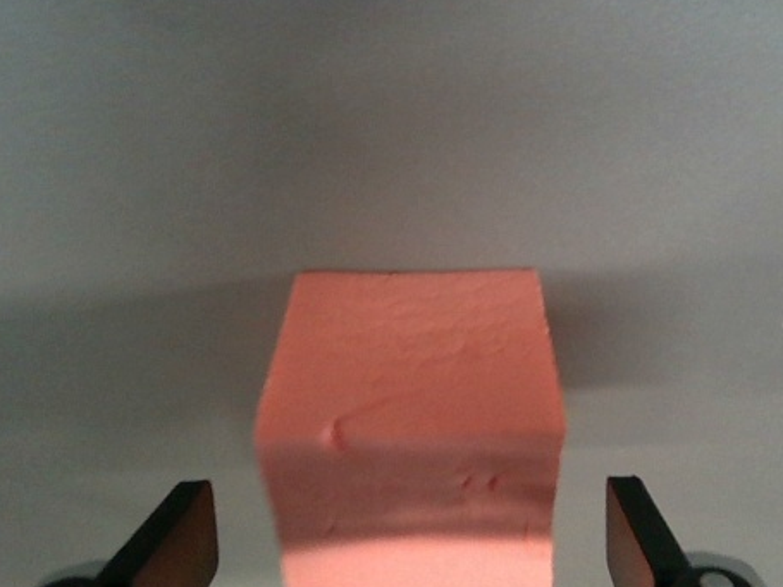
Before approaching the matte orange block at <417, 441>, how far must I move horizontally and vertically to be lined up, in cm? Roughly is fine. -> 0 cm right, then 3 cm up
